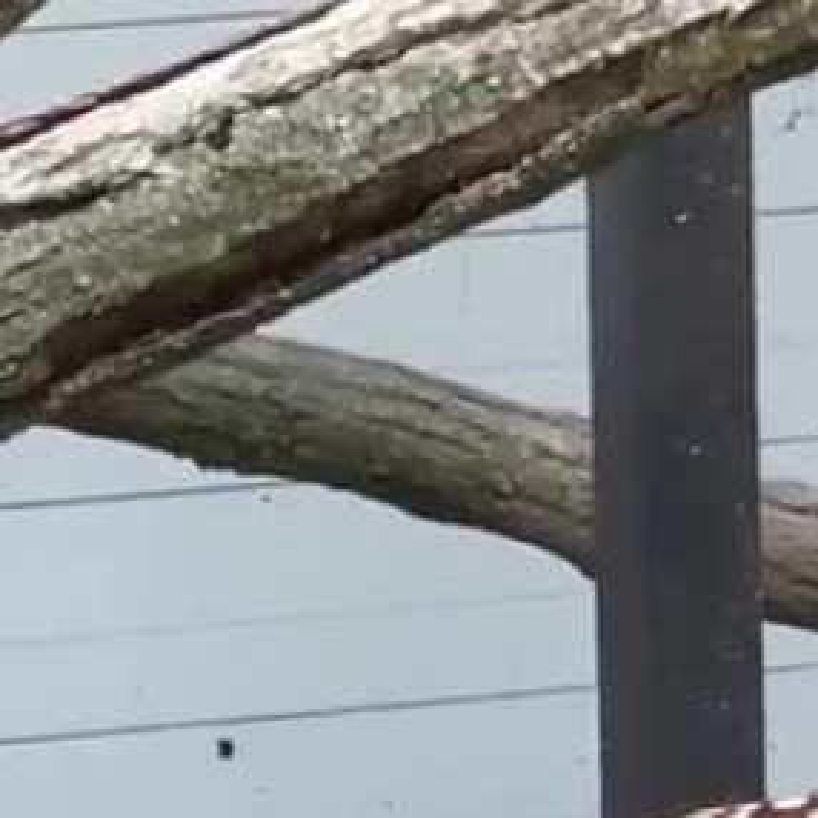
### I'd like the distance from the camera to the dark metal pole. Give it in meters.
~2.23 m

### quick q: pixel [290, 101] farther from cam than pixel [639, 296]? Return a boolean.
false

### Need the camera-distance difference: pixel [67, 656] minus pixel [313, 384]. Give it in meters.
~0.58 m

